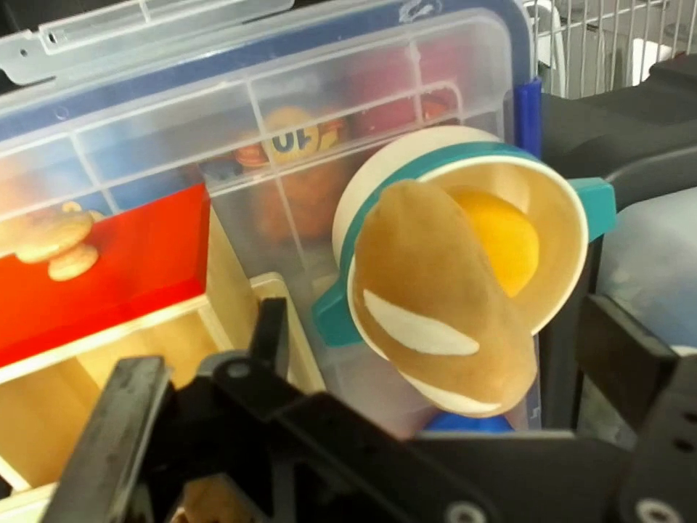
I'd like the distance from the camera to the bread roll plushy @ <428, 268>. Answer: 19.4cm
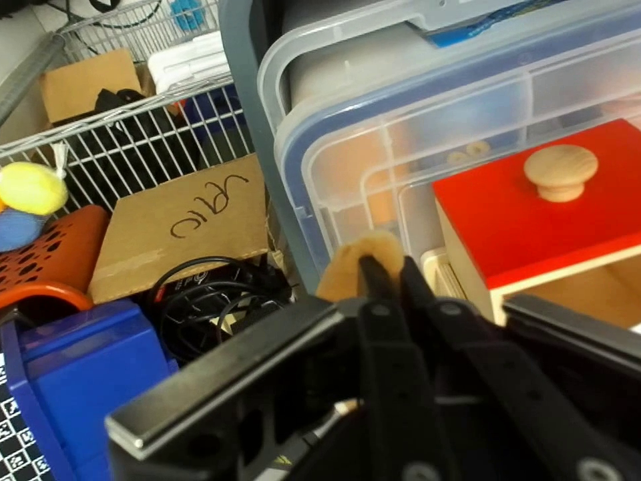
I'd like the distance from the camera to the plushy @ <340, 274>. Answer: 18.0cm
